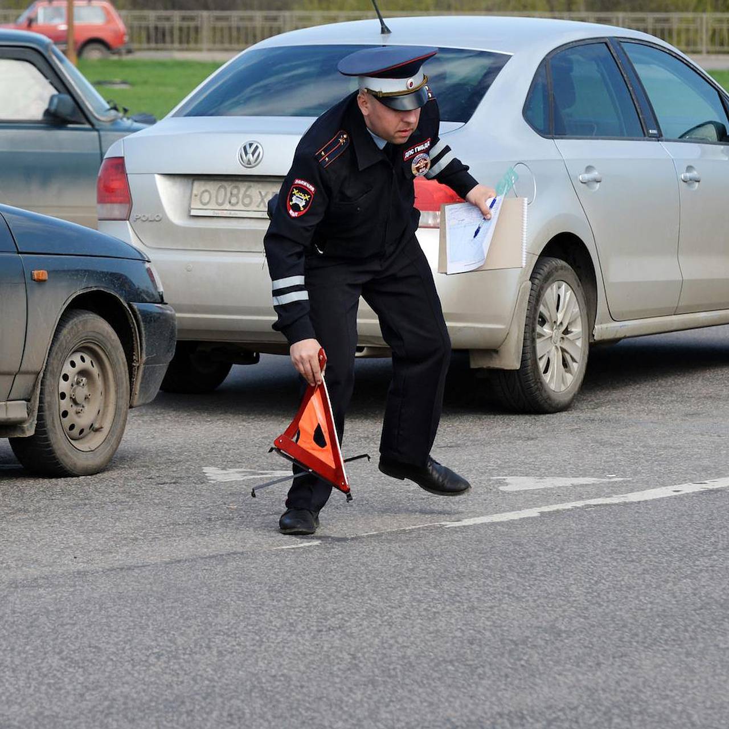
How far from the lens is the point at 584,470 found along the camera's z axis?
42.3 ft

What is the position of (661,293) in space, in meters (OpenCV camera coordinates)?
(1.53, -0.37, 17.11)

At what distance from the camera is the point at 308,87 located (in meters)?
15.6

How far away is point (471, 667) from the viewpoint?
25.5 ft

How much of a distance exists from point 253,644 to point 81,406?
4.85 m

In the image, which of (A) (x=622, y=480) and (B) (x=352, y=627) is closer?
(B) (x=352, y=627)

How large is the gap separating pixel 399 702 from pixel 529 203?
7.89 meters

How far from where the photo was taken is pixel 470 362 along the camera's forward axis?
49.5 ft

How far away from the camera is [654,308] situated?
56.2 ft

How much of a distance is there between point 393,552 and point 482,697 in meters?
2.76

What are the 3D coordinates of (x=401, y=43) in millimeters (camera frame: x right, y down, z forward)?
(181, -1558, 16141)

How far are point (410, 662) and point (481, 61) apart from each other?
8009 mm

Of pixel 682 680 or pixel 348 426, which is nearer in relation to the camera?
pixel 682 680

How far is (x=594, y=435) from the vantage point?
1452 centimetres

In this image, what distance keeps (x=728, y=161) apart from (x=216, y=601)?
9532 millimetres

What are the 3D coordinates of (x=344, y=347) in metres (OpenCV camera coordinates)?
(-0.06, -0.05, 10.63)

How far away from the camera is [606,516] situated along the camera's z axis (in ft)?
36.6

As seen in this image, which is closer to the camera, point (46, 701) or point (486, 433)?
point (46, 701)

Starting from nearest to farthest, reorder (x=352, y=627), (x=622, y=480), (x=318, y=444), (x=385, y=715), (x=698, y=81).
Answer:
(x=385, y=715), (x=352, y=627), (x=318, y=444), (x=622, y=480), (x=698, y=81)

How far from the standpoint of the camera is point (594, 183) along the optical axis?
52.0 feet

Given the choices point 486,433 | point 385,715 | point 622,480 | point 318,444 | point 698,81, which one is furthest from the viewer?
point 698,81

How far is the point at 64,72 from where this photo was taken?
955 inches

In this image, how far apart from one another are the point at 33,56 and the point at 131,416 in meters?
8.76
